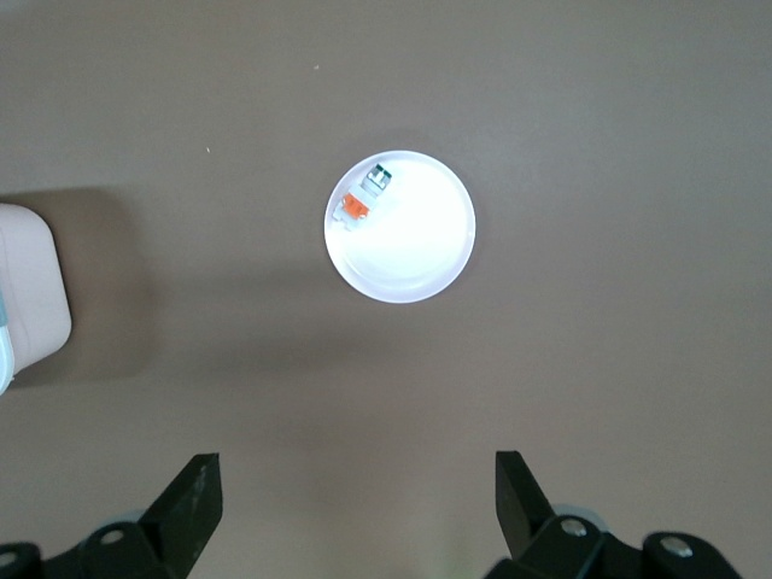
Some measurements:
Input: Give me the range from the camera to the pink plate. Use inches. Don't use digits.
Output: Twenty-three inches.
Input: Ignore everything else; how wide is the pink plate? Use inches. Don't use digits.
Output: Seven inches.
